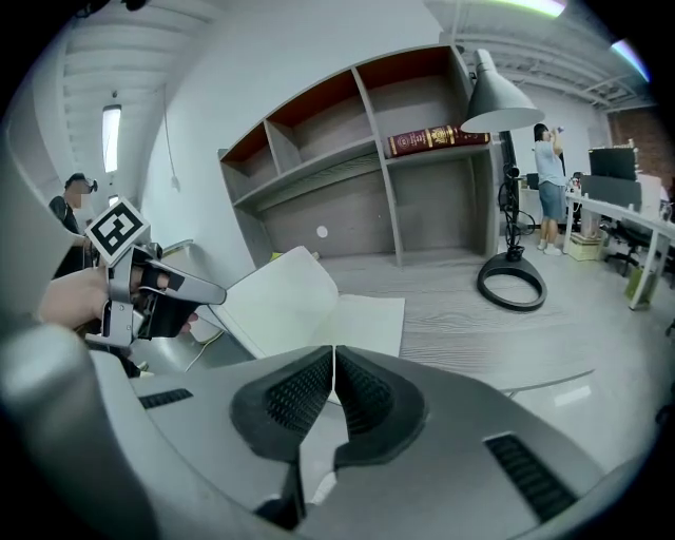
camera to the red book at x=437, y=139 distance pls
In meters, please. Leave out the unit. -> 0.246
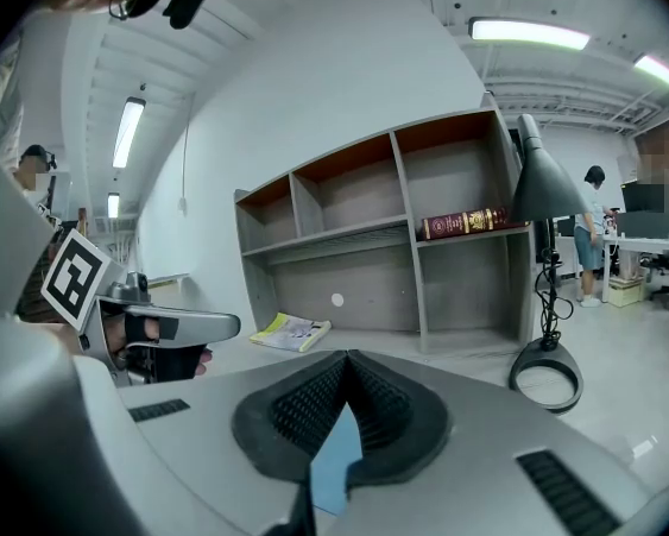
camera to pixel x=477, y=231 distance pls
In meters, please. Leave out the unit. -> 0.284
